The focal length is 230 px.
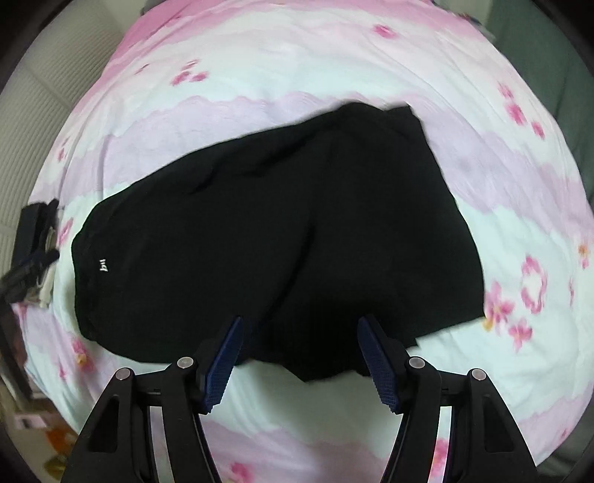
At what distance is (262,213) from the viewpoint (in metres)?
0.207

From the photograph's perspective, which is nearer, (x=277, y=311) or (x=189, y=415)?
(x=189, y=415)

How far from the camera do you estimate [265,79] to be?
24.4 cm

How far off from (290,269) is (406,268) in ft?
0.330

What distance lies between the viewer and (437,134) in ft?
0.655

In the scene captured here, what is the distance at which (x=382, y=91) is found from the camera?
21.3cm

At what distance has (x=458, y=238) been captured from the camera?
0.182 metres

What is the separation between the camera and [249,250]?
200mm

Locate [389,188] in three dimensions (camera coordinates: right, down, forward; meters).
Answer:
(0.082, -0.063, 0.194)

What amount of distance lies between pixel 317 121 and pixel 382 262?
0.516 ft

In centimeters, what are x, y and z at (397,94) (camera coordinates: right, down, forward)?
(11.8, -19.6, 20.9)

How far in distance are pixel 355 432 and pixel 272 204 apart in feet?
0.759

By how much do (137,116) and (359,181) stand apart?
1.288 feet

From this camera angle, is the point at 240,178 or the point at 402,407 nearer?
the point at 402,407

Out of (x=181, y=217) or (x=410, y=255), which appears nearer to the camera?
(x=410, y=255)

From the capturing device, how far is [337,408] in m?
0.173

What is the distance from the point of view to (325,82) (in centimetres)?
23.0

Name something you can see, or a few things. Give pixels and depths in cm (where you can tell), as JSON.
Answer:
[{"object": "pink-and-white floral bedsheet", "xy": [333, 55]}, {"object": "small white logo", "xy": [104, 265], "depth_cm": 20.4}]
